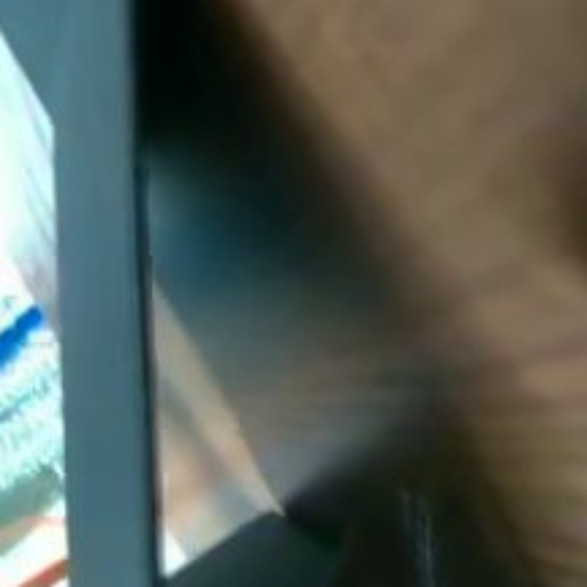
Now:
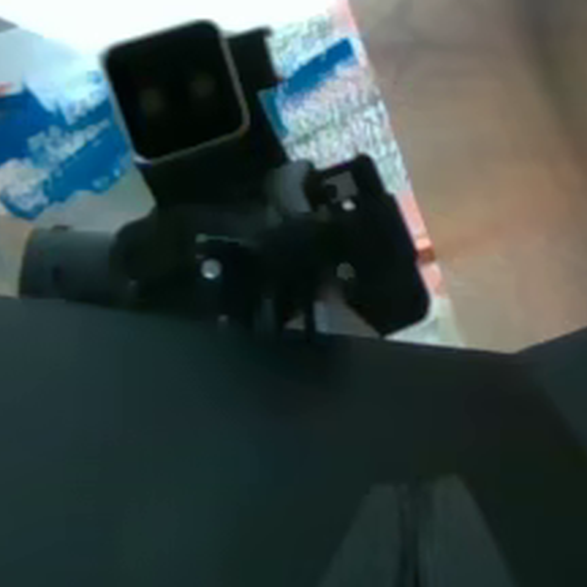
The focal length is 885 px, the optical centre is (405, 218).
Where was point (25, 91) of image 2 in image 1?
out of view
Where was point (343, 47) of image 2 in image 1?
[32, 315]
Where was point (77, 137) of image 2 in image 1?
out of view
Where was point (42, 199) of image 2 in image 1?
out of view
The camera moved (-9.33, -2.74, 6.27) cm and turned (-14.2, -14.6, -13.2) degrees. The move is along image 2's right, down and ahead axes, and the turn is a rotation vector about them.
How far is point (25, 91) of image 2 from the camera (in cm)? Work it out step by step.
In image 1: out of view, so can't triangulate
Depth ≈ 119.5 cm
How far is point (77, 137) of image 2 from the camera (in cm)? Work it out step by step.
In image 1: out of view, so can't triangulate
Depth ≈ 120.8 cm
